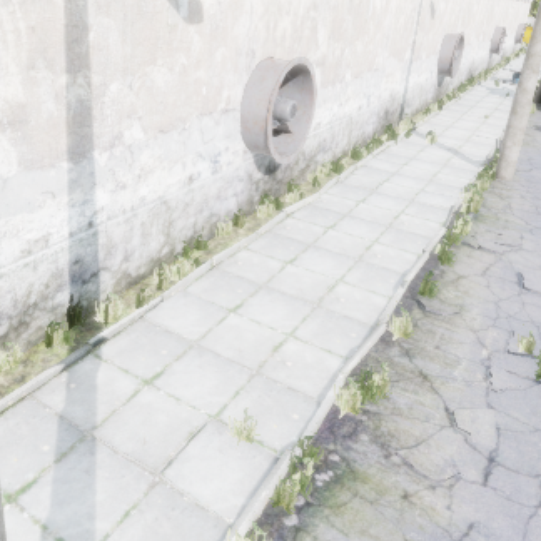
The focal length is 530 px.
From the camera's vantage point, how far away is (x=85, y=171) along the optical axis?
7.03 metres

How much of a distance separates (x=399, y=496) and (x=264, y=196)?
7.31 meters

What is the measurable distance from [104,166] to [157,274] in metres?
2.29

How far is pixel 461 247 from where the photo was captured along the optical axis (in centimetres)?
1151

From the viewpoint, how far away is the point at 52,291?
727 cm

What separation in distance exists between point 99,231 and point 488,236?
858 cm

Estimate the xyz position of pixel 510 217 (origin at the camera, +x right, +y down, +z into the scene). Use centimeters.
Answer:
(575, -139, 1332)

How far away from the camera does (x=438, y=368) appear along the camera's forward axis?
7921mm

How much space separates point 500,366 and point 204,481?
4.55m

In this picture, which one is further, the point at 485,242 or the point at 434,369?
the point at 485,242

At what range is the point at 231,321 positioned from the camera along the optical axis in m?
8.34

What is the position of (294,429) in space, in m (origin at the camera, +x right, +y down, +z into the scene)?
(0.25, 1.77, 6.62)

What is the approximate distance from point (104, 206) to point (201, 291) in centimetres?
225

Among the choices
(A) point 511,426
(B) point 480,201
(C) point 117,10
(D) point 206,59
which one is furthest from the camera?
(B) point 480,201

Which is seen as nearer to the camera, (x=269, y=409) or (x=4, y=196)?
(x=4, y=196)

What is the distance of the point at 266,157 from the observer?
11751 millimetres

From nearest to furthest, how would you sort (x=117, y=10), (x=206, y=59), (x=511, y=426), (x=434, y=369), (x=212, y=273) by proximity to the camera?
(x=117, y=10) → (x=511, y=426) → (x=434, y=369) → (x=206, y=59) → (x=212, y=273)

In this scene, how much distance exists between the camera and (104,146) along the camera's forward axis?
7169 millimetres

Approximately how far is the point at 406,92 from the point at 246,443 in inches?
718

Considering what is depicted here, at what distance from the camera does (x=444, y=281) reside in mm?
9953

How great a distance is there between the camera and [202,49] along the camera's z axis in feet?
27.5

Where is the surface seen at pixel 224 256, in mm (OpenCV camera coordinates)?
(-884, -336, 9970)

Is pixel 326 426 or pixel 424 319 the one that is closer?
pixel 326 426
